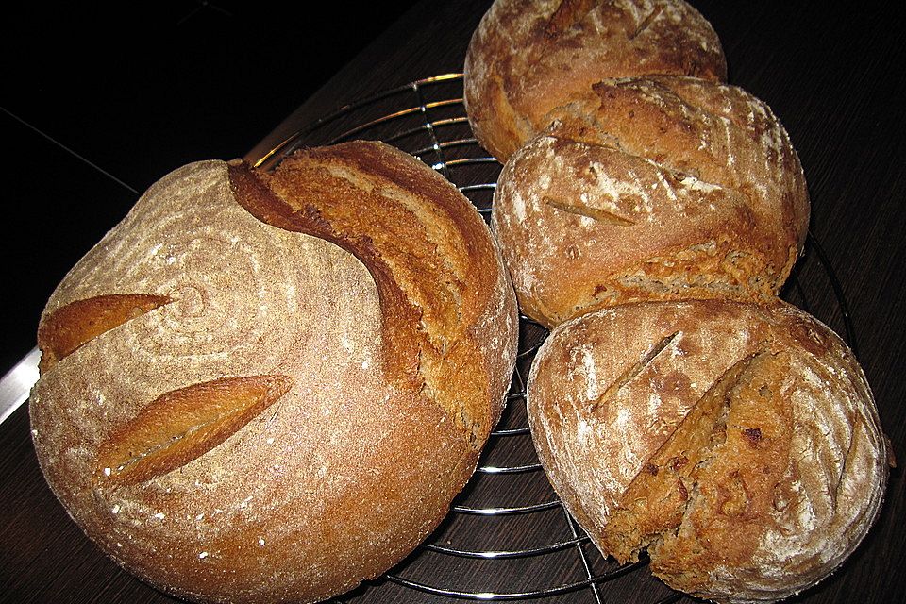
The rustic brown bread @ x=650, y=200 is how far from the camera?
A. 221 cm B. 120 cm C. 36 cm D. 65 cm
C
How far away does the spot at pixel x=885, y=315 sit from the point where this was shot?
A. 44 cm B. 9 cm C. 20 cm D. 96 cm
A
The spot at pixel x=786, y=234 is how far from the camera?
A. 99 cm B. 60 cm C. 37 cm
C
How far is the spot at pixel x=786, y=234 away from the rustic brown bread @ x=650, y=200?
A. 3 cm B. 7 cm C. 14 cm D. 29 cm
B
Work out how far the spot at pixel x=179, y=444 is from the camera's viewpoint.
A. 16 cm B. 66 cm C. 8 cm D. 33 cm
D
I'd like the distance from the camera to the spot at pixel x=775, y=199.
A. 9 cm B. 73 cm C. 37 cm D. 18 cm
C
